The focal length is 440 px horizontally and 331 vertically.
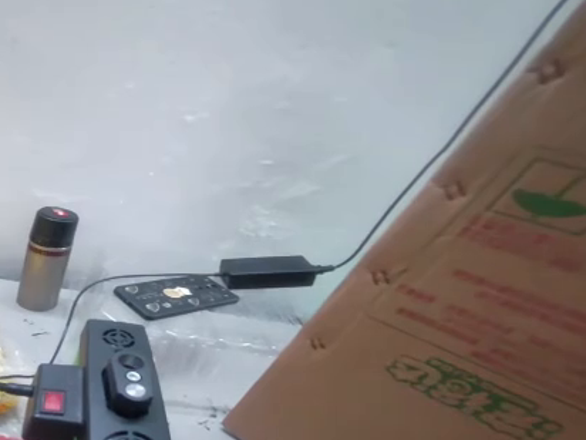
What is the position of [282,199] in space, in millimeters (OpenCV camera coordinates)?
(-17, -44, 798)

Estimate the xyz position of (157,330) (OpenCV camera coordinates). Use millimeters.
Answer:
(-133, 159, 475)

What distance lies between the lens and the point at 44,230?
1.733 ft

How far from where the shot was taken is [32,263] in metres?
0.546

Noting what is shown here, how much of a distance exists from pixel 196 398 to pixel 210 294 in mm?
177

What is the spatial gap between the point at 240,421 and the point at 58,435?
0.321 metres

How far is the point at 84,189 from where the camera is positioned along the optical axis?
0.642 metres

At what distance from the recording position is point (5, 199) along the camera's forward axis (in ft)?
2.005

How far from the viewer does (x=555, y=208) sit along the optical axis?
0.388 m

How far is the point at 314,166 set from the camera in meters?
0.794

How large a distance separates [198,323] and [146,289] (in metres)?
0.083

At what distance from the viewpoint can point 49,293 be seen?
1.921ft

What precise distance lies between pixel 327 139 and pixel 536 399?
50.8cm

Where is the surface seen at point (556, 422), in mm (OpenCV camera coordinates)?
(179, 197, 409)

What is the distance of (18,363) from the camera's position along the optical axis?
0.403 m

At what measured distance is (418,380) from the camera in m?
0.430
